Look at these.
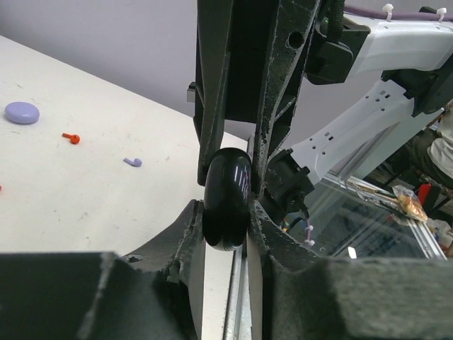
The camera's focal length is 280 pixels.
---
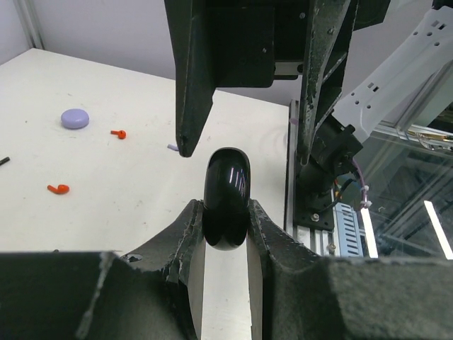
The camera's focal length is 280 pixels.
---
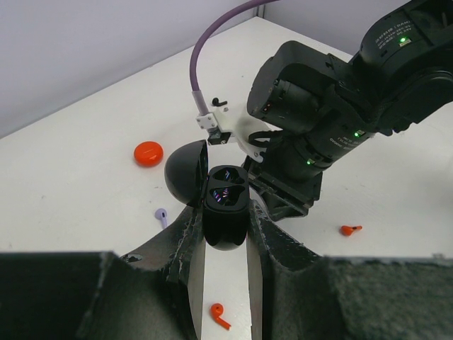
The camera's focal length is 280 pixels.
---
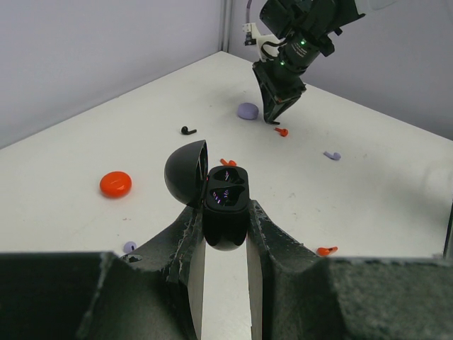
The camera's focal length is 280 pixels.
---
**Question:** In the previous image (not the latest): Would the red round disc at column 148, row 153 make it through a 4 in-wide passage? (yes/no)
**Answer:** Yes.

